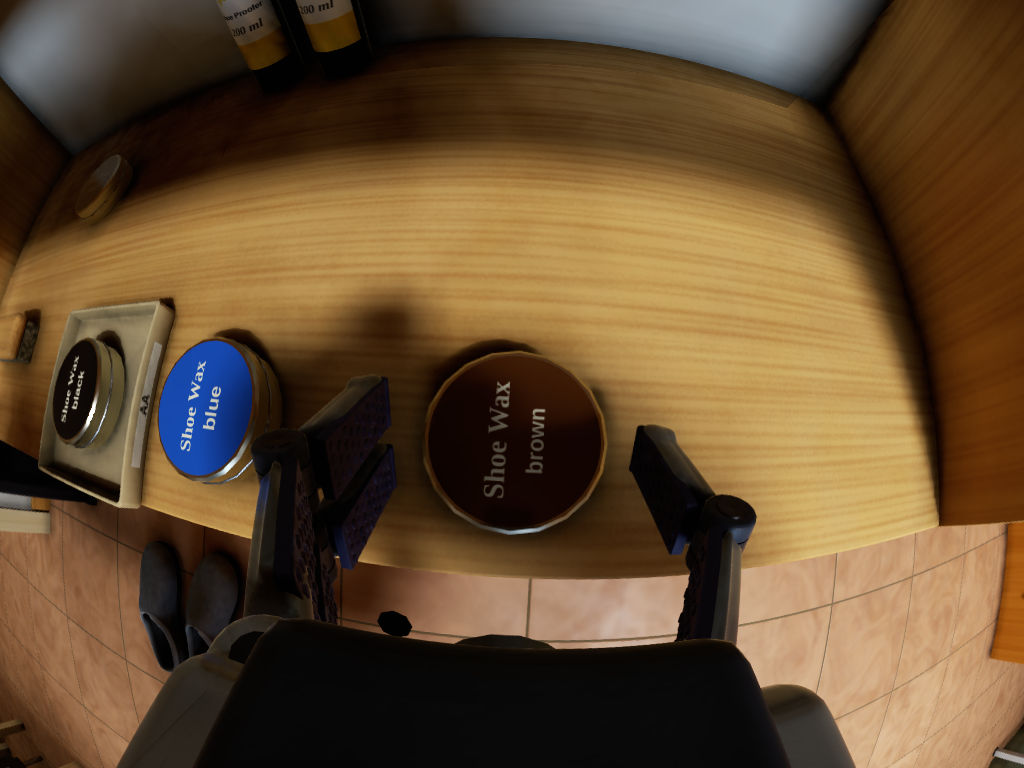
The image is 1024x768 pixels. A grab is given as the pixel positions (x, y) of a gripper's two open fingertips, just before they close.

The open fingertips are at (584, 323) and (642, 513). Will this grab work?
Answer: No

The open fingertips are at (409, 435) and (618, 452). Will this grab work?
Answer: Yes

